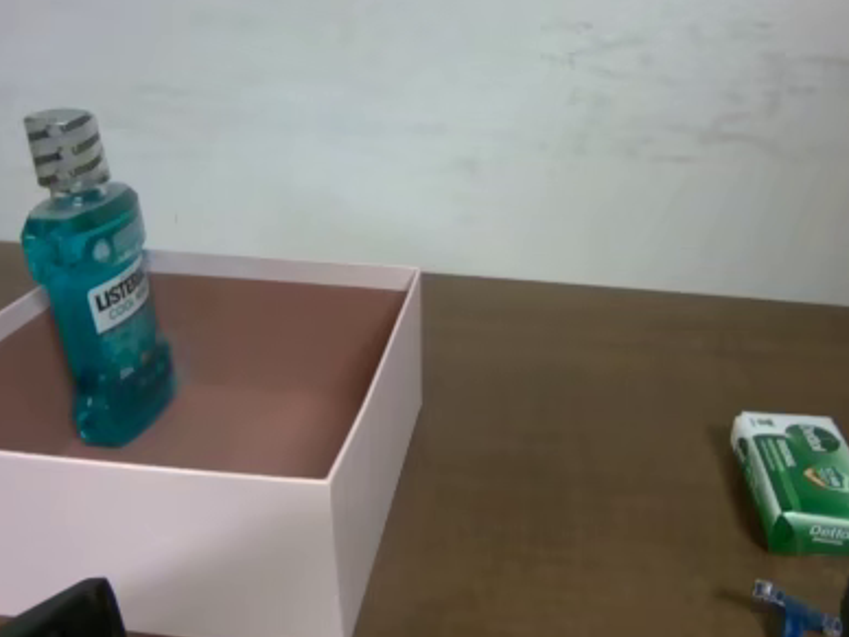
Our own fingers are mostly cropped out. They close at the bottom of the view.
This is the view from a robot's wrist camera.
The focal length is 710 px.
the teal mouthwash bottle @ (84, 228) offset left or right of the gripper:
0.185 m to the left
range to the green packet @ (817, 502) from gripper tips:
0.300 m
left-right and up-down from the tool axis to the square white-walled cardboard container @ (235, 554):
0.085 m to the left, 0.103 m down
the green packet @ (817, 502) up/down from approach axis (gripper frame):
0.134 m down
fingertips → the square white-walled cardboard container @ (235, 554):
0.188 m
